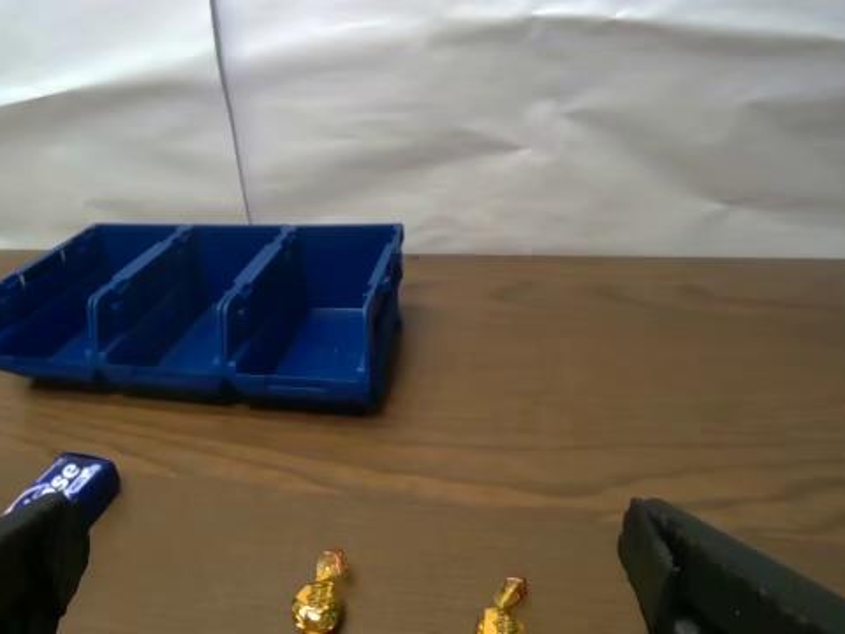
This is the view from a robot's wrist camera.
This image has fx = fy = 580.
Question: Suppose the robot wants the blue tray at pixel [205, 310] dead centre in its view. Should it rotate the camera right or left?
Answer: Left.

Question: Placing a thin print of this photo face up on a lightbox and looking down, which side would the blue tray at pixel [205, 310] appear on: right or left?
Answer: Left.

